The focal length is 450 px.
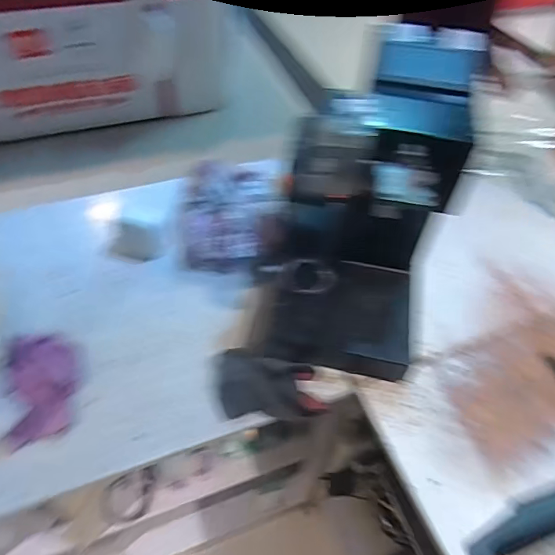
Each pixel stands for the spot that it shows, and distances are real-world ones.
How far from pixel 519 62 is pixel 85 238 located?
2414mm

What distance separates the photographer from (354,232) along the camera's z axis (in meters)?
0.85

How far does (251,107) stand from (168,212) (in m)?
1.93

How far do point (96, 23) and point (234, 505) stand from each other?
2.01m

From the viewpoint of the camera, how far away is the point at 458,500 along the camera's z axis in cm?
63.8

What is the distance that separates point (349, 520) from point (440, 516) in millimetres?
634

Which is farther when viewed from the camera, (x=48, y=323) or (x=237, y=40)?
(x=237, y=40)

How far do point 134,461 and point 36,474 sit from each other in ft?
0.44

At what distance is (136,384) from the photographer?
73.5cm

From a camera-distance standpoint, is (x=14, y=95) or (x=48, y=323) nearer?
(x=48, y=323)

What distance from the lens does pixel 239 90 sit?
8.351 feet

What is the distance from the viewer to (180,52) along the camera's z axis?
7.281ft

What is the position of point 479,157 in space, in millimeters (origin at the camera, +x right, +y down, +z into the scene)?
(791, -472, 1779)

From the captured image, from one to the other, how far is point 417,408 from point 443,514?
0.500 ft

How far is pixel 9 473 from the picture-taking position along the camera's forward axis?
63.5 centimetres

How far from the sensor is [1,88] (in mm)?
2070

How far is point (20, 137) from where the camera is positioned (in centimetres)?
232.0

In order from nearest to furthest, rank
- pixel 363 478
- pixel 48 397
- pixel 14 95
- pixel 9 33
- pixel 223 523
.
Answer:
pixel 48 397 < pixel 363 478 < pixel 223 523 < pixel 9 33 < pixel 14 95

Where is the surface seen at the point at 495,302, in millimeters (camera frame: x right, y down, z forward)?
(422, 49, 880)

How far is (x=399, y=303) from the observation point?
76.3cm

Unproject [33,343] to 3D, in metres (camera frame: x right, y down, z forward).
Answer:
(-0.389, 0.105, 0.722)

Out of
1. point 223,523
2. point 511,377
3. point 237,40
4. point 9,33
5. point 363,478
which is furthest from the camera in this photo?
point 237,40

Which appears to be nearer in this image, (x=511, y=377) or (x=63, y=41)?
(x=511, y=377)
